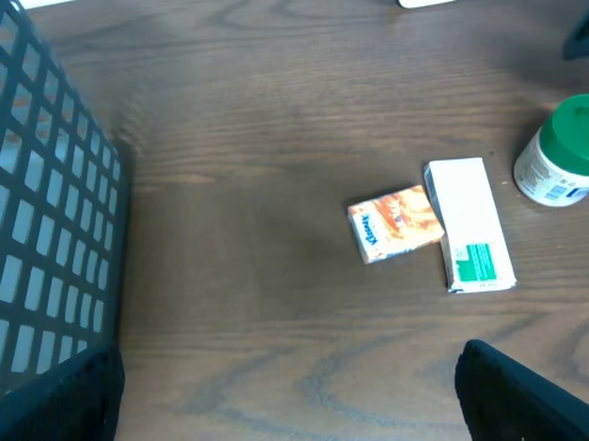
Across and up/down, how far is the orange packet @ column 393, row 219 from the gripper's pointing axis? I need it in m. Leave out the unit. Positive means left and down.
-0.095, 0.086
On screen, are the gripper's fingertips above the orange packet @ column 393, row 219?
no
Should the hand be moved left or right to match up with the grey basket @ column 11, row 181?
left
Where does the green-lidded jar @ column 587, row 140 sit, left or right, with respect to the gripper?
right
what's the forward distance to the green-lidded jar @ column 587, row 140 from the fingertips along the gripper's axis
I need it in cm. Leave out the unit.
23.7
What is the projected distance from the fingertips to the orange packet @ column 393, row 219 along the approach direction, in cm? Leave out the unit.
25.6
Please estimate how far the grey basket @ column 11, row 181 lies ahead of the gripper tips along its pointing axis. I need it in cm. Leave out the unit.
15.3
